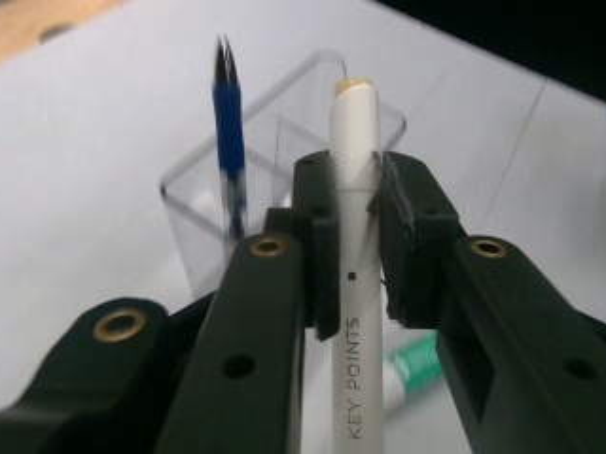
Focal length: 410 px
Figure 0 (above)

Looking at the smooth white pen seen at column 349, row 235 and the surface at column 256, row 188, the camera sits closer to the smooth white pen seen at column 349, row 235.
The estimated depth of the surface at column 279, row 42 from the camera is 0.405 meters.
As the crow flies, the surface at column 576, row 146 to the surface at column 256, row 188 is 0.334 meters.
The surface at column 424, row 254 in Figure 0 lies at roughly 0.075 meters from the camera.
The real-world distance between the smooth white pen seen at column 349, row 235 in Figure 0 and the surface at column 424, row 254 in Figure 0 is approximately 0.023 meters.
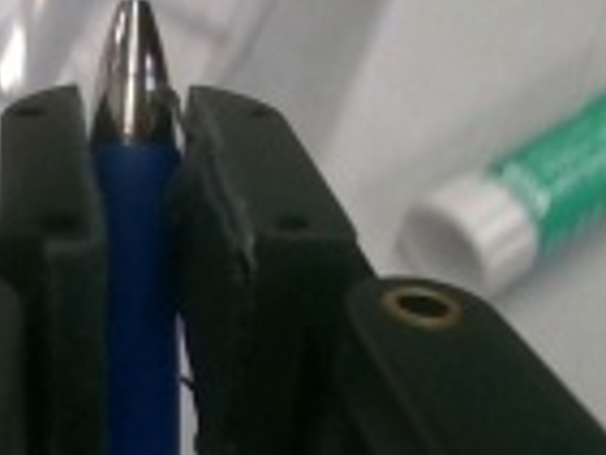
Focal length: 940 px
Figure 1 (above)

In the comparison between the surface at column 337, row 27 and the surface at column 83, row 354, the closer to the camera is the surface at column 83, row 354.
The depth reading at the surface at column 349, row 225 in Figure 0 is 0.095 meters.
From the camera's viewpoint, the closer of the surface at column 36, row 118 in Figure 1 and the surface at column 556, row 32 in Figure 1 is the surface at column 36, row 118 in Figure 1.
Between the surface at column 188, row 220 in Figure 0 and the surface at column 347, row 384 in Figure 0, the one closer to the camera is the surface at column 347, row 384 in Figure 0.
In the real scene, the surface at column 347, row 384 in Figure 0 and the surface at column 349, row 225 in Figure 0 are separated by 0.037 meters, point to point.
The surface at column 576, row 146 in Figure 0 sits 0.371 meters from the camera.
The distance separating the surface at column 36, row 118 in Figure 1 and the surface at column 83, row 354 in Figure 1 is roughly 0.032 meters.
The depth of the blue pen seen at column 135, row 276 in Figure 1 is 0.093 meters.
